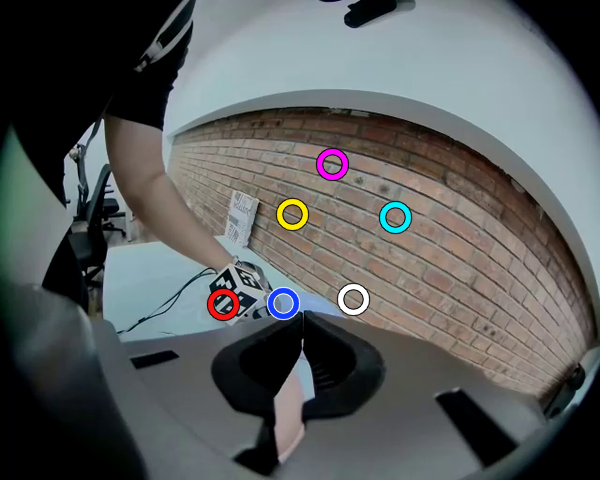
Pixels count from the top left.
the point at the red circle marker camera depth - 8 inches
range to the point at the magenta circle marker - 18 inches
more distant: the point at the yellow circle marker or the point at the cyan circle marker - the point at the yellow circle marker
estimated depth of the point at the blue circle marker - 17 inches
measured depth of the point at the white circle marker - 19 inches
